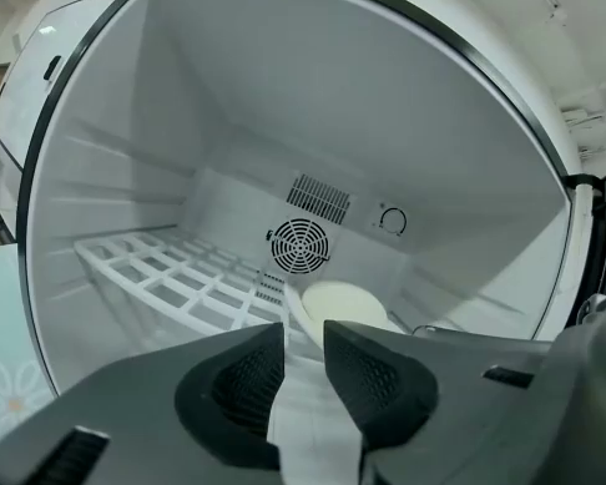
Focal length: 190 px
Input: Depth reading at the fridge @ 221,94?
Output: 16 cm.
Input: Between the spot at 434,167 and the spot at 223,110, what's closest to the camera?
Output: The spot at 434,167.
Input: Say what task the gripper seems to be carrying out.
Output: It seems to be putting a white item into a fridge or freezer, or taking it out.
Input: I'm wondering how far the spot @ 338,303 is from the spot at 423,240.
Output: 20 cm.
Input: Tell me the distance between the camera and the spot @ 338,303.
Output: 15 cm.
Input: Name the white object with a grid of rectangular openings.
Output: A slotted shelf or rack
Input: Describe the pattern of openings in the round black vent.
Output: The openings are short curved slots arranged in concentric rings.
